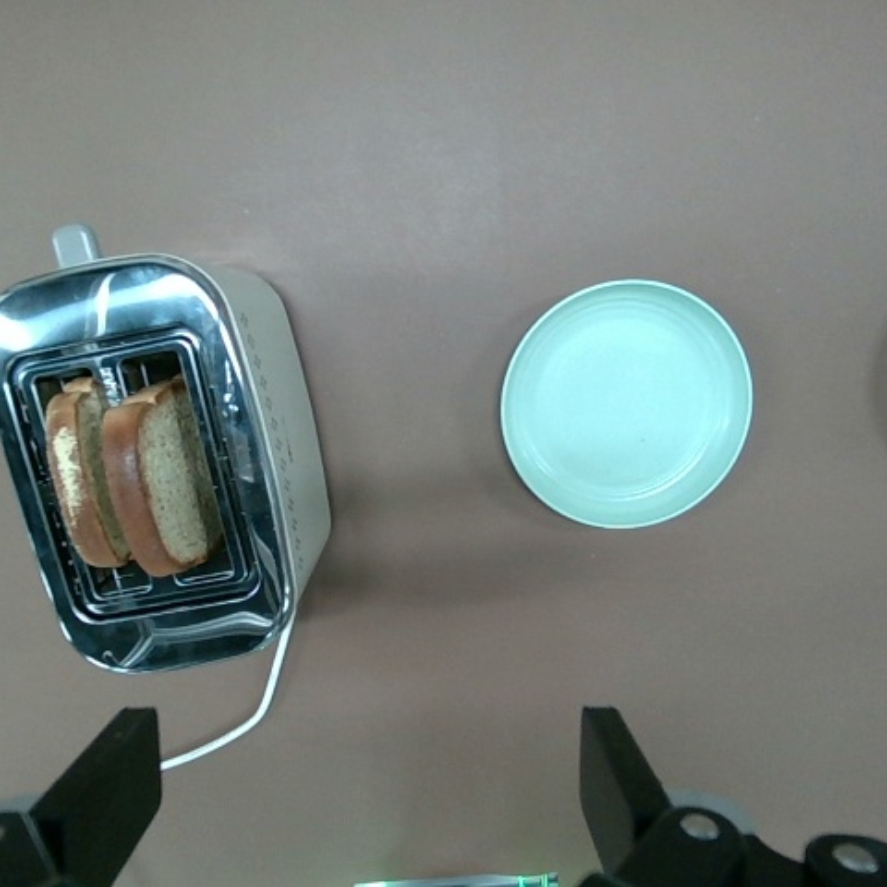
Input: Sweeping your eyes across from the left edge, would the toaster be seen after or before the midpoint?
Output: Before.
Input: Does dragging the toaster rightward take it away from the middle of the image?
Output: No.
